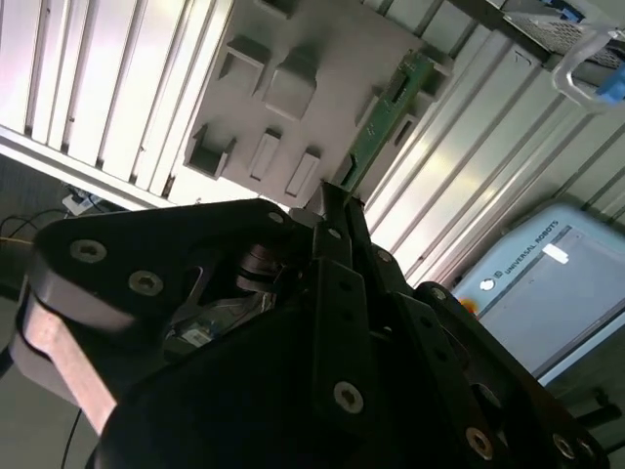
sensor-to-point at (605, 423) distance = 184 cm
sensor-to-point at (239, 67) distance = 37 cm
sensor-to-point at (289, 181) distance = 43 cm
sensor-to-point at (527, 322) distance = 50 cm
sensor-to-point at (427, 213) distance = 46 cm
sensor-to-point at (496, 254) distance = 44 cm
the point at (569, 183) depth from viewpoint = 43 cm
